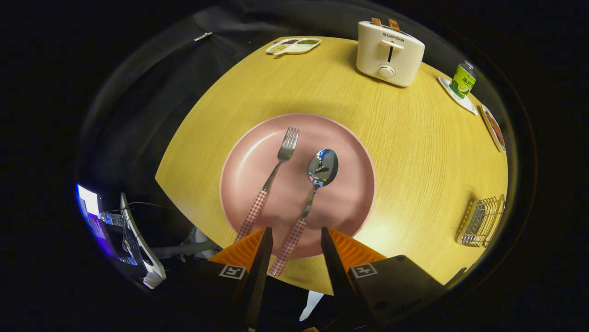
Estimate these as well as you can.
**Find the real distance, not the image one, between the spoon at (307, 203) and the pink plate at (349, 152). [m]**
Approximately 0.092 m

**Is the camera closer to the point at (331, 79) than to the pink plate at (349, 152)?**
No

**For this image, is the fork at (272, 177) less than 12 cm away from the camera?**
No

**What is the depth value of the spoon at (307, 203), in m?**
Approximately 0.184 m

